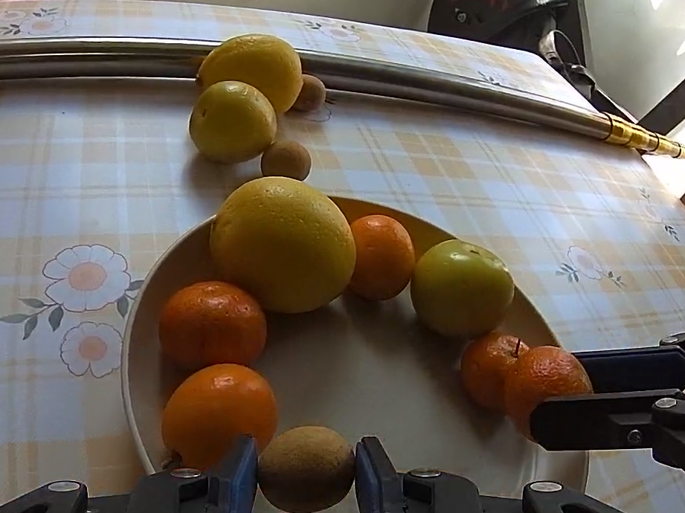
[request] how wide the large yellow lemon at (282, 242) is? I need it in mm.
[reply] 59
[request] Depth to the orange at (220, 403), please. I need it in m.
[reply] 0.172
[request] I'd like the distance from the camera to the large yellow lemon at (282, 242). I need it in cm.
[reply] 20.7
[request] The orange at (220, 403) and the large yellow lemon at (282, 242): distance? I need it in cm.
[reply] 6.8
